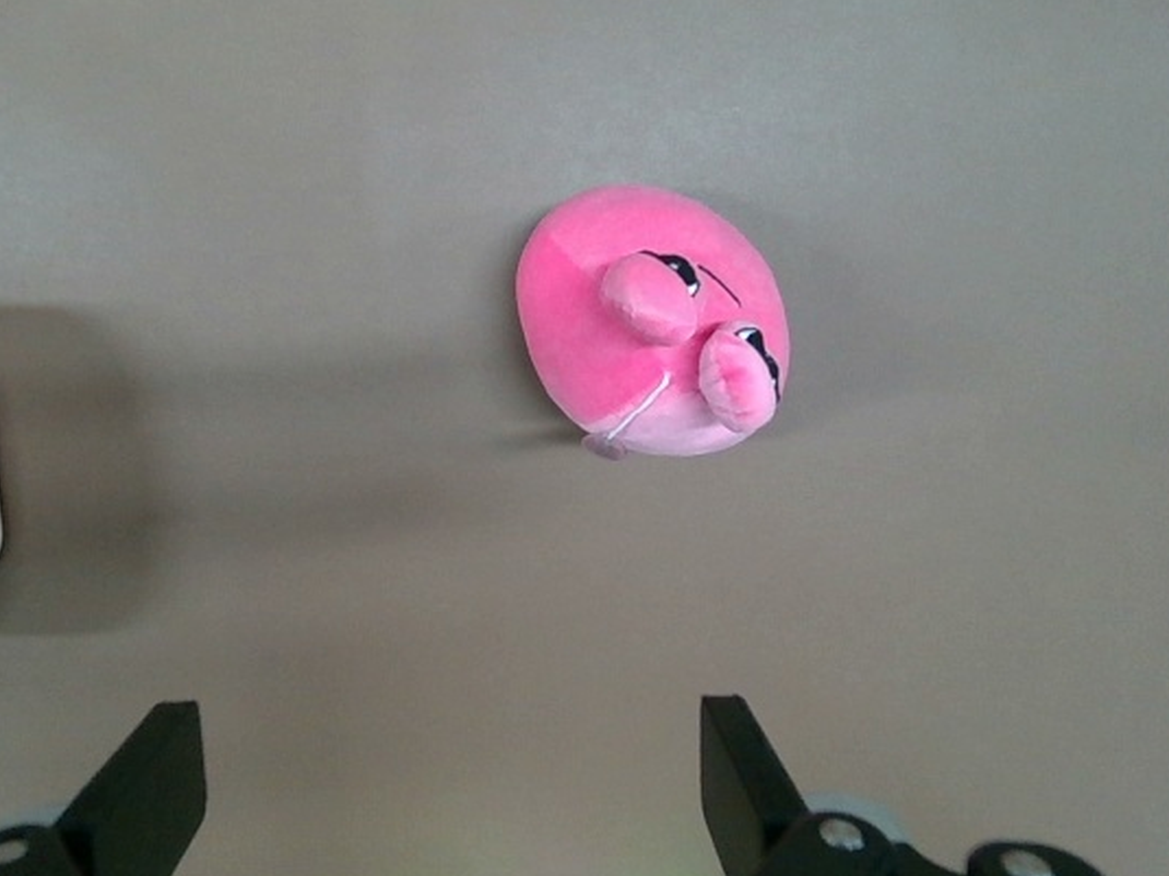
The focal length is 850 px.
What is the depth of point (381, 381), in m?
0.615
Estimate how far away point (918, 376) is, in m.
0.603
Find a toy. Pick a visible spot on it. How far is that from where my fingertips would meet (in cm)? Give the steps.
Where the fingertips would meet: pixel (452, 713), depth: about 16.4 cm
Toy: pixel (650, 309), depth: about 40.8 cm
Forward = object depth - fingertip depth = 40.8 - 16.4 = 24.4 cm
Right of the fingertips: about 7.9 cm
Down from the fingertips: about -10.6 cm
Straight-line distance = sqrt(forward^2 + right^2 + down^2) = sqrt(24.4^2 + 7.9^2 + (-10.6)^2) = 27.8 cm
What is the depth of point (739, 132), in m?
0.575
